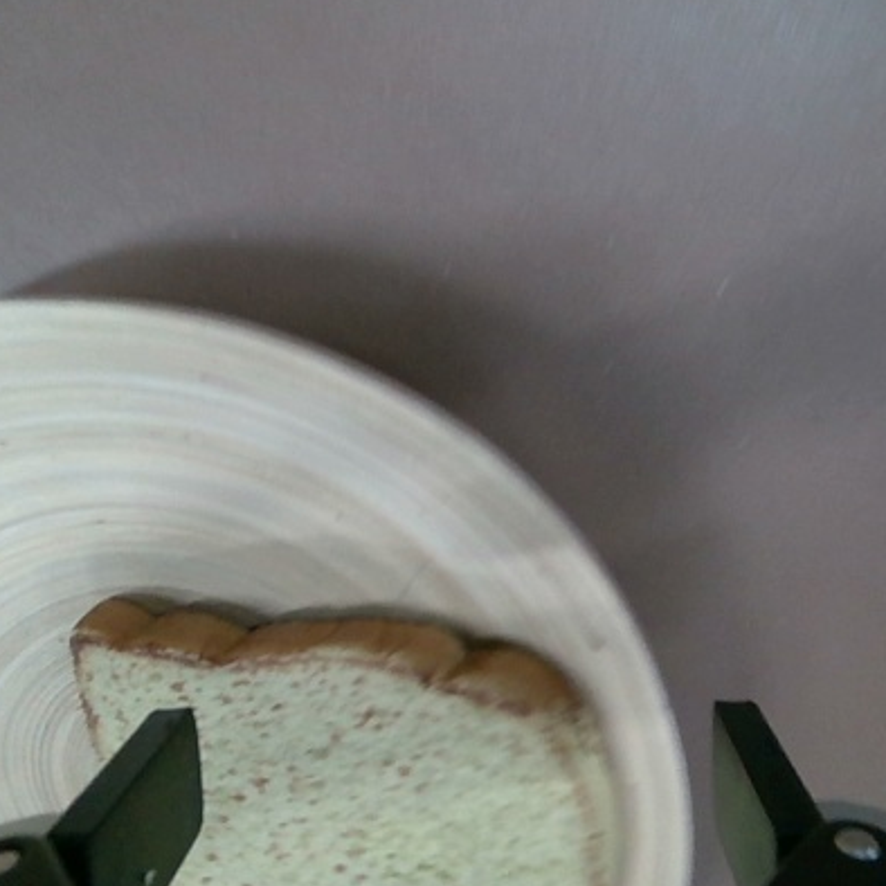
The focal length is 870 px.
Teleop question: on the wrist feed, do I drive up or down to aim at the bread at <351, 806>? Return JSON. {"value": "down"}
How far is the bread at <351, 806> in front of your fingers, counting only the gripper's forward direction? Use centimeters. Return JSON. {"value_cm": 5.5}
If I wanted my jaws lined up with the bread at <351, 806>, how far would I slide sideways? Use centimeters. Return JSON. Use signs: + is right. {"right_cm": -3.1}
